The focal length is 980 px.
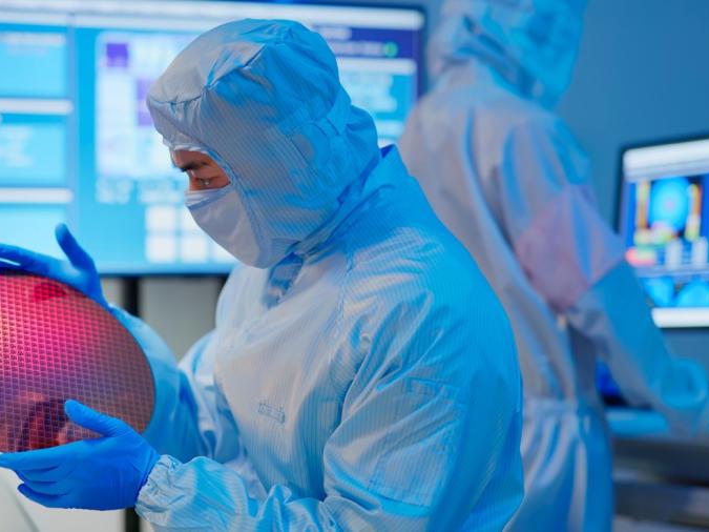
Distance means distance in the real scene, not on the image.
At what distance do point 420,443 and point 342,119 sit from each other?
1.31 feet

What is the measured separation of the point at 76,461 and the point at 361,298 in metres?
0.37

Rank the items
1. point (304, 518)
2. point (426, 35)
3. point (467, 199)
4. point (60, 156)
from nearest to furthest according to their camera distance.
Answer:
point (304, 518)
point (467, 199)
point (60, 156)
point (426, 35)

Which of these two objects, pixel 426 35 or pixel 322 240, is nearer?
pixel 322 240

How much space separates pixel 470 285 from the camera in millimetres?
1167

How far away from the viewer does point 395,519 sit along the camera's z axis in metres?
1.02

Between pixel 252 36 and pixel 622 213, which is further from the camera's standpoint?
pixel 622 213

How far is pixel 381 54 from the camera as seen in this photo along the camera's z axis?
8.60 feet

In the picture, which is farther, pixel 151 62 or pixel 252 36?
pixel 151 62

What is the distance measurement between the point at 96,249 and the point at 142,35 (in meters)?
0.55

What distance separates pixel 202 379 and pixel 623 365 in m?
0.86

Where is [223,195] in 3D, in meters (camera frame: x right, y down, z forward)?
(-0.16, -0.09, 1.21)

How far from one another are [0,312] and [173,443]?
350 millimetres

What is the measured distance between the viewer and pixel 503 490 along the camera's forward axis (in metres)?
1.17

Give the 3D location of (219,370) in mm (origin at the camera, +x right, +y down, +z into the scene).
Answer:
(-184, 142, 1329)

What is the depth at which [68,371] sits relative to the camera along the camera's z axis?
1.19 m

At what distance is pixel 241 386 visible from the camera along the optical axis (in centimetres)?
127

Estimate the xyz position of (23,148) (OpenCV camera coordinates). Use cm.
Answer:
(-81, -29, 237)

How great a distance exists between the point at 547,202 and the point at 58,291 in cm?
100

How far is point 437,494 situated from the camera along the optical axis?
3.37 feet

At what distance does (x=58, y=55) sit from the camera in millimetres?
2392

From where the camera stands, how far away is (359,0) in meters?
2.72

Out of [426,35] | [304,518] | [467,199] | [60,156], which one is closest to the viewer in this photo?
[304,518]
